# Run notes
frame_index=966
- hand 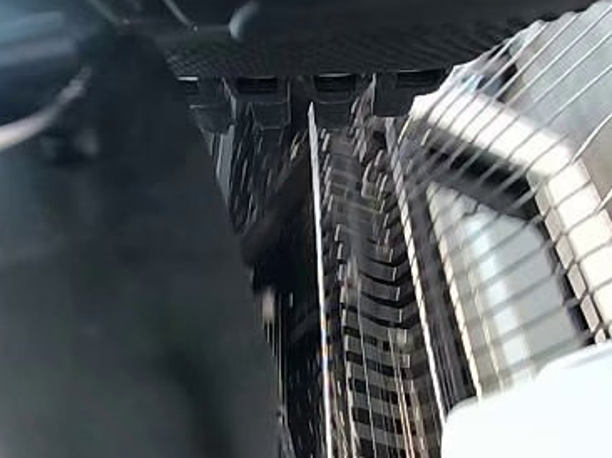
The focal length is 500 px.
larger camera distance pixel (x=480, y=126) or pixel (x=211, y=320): Pixel (x=480, y=126).
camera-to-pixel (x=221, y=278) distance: 6 cm.
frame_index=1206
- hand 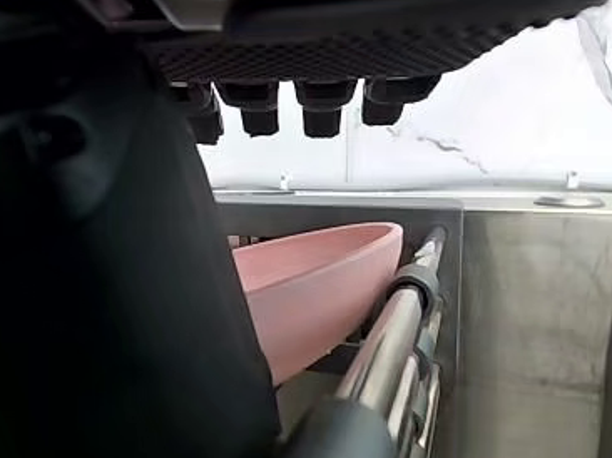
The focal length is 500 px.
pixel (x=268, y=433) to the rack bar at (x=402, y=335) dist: 4 cm.
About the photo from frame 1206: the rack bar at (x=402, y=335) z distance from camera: 10 cm.
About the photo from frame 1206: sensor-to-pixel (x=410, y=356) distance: 9 cm.
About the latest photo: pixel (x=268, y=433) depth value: 6 cm.
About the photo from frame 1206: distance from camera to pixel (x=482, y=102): 34 cm.
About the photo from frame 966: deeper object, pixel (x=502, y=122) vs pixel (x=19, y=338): Pixel (x=502, y=122).
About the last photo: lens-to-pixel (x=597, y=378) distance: 23 cm.
